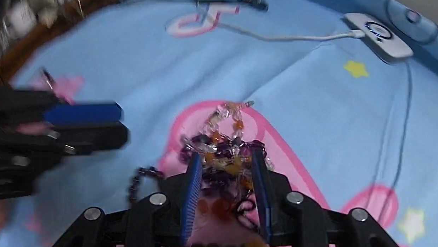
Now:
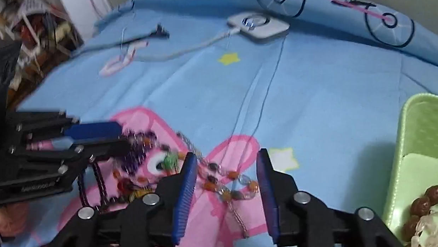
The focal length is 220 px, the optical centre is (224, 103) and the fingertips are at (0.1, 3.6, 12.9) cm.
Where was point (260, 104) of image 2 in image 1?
[398, 146]
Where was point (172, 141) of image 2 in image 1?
[293, 171]
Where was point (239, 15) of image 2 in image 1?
[358, 16]
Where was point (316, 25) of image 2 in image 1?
[437, 62]
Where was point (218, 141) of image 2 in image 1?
[359, 187]
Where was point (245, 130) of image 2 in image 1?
[385, 179]
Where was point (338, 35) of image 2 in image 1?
out of view
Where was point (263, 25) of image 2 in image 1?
[389, 40]
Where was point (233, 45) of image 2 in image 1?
[358, 52]
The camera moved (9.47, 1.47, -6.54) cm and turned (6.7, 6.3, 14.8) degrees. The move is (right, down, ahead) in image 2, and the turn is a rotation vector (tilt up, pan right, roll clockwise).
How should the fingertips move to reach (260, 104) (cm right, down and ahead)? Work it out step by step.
In image 1: (398, 146)
Lens distortion: too large to triangulate
Estimated depth ≈ 20.6 cm
Right of the camera = (x - centre x) × depth / focal length = (260 - 224) × 20.6 / 220 = 3.4 cm
Down from the camera = (y - centre y) × depth / focal length = (104 - 103) × 20.6 / 220 = 0.1 cm
Offset = (right, down, depth) - fingertips = (3.4, 0.1, 20.6) - (0.1, 3.6, 12.9) = (3.3, -3.5, 7.7) cm
Between the fingers? no
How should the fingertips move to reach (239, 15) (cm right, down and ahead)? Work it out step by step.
In image 1: (358, 16)
Lens distortion: too large to triangulate
Estimated depth ≈ 32.9 cm
Right of the camera ≈ 2.3 cm
Down from the camera ≈ -13.9 cm
Offset = (right, down, depth) - fingertips = (2.3, -13.9, 32.9) - (0.1, 3.6, 12.9) = (2.2, -17.5, 20.0) cm
Between the fingers? no
